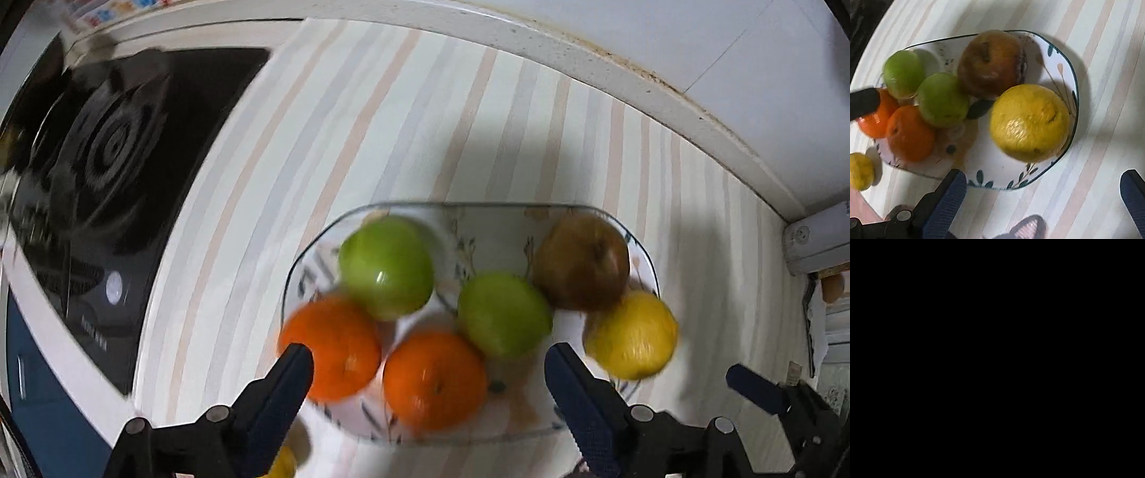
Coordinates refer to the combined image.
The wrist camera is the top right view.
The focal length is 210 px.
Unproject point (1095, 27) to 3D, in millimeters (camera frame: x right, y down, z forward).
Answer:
(106, -105, 202)

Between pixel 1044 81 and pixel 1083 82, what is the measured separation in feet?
0.13

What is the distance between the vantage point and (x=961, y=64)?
7.14 inches

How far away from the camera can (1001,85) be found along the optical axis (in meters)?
0.17

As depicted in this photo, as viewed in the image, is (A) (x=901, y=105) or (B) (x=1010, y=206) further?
(A) (x=901, y=105)

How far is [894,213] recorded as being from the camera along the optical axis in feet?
0.88

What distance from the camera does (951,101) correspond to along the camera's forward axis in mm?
193

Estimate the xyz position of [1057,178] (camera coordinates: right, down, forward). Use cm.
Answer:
(5.6, 5.8, 19.4)

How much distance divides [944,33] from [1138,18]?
10.07 inches

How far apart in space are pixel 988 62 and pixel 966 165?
0.11 m

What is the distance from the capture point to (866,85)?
336mm

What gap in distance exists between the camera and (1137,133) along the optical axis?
171 millimetres

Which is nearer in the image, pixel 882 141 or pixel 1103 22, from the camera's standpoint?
pixel 1103 22

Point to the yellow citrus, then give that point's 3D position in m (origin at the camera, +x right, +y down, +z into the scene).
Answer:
(1030, 123), at (0.022, 0.003, 0.143)

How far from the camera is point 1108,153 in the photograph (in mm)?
179

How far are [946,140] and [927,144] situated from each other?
0.03 meters

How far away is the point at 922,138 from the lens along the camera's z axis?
0.21 m
